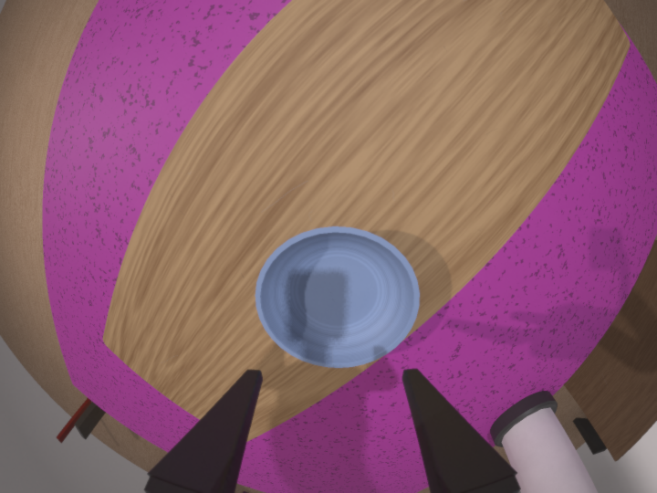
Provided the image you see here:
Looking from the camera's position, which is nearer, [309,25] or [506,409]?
[309,25]

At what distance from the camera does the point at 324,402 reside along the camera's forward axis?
0.658 ft

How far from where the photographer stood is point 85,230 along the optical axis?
0.531ft

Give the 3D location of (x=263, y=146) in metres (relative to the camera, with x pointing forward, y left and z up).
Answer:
(0.137, 0.037, 0.056)

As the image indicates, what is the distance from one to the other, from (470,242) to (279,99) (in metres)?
0.14

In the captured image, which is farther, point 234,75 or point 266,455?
point 266,455

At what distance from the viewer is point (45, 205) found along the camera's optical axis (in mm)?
157

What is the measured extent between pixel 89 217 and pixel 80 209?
0.02 m

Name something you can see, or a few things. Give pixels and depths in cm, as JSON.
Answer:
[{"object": "bowl", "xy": [337, 297], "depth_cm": 16.0}]

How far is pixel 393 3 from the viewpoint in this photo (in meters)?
0.10

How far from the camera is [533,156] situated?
127mm

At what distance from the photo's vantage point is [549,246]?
5.73 inches

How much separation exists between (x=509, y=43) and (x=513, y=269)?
6.11 inches

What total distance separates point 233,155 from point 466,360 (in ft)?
0.74

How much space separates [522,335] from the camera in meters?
0.17

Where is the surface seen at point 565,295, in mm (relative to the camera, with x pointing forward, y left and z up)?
(157, -202, -42)

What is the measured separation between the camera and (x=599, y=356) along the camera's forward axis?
618 mm

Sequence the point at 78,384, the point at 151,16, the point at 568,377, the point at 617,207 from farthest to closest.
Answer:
the point at 78,384 > the point at 568,377 > the point at 617,207 > the point at 151,16
